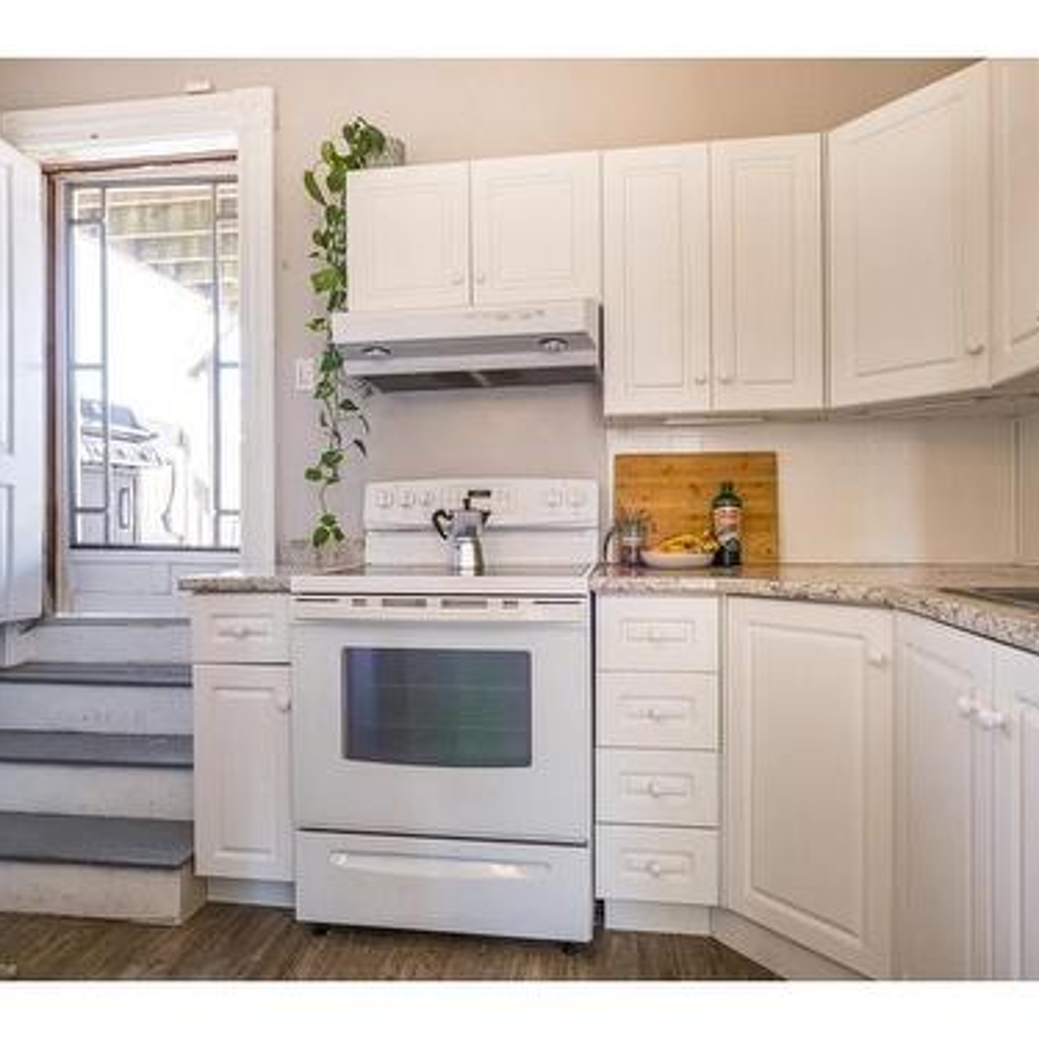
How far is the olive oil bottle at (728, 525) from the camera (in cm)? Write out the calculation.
Endpoints: (726, 481), (726, 567)
True size: about 25.2 cm
Apparent size = 567 - 481 = 86 px
Focal length: about 740 px
Depth = focal length * true size / apparent size = 740 * 25.2 / 86 = 216.8 cm
